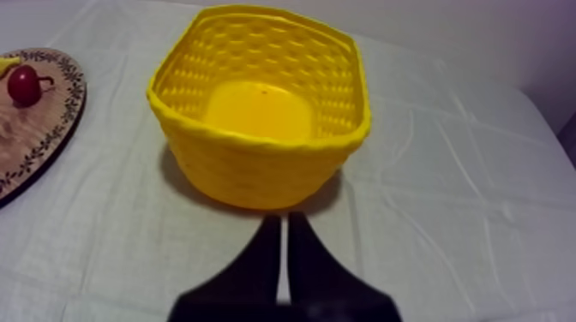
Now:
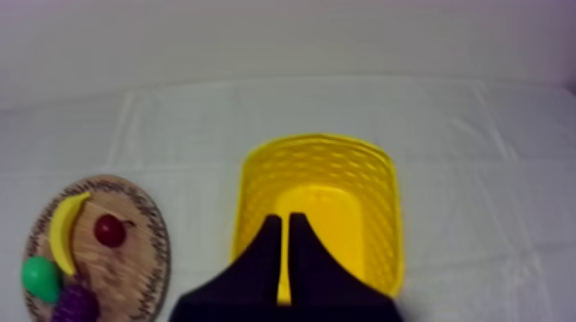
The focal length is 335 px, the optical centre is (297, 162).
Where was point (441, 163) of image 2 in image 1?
[399, 103]
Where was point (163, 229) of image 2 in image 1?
[83, 91]
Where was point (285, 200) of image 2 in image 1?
[226, 91]
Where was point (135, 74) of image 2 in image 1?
out of view
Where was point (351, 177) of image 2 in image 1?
[304, 78]
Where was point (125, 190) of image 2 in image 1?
[58, 60]
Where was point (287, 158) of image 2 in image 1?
[243, 35]
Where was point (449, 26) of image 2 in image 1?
out of view
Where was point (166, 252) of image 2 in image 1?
[77, 111]
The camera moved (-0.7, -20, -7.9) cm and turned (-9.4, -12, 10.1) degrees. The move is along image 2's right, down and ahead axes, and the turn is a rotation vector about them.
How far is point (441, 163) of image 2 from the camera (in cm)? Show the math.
Same point in image 1: (399, 103)
Lens distortion: too large to triangulate
Depth ≈ 50.2 cm
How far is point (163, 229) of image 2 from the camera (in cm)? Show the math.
Same point in image 1: (83, 91)
Lens distortion: too large to triangulate
Depth ≈ 45.1 cm
